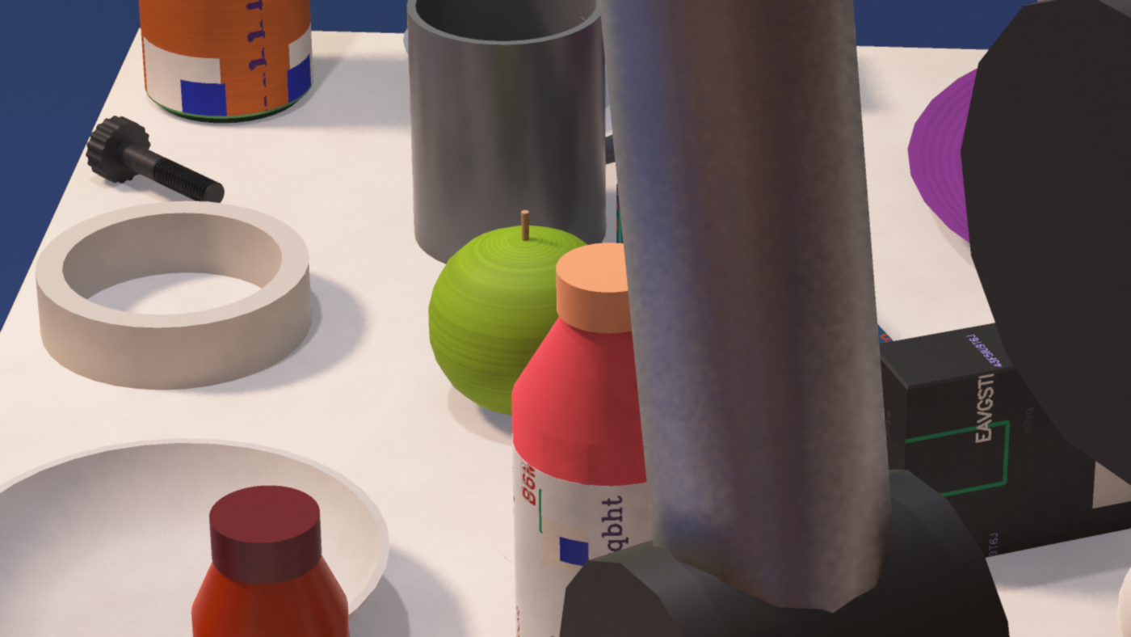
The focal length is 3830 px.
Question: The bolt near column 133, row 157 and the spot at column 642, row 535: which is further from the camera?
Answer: the bolt near column 133, row 157

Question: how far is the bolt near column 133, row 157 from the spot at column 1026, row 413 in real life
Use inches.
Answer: 16 in

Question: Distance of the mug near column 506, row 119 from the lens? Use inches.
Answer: 53 in

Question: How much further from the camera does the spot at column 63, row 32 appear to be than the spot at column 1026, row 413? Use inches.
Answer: 80 in

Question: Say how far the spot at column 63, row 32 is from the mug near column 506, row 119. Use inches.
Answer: 75 in

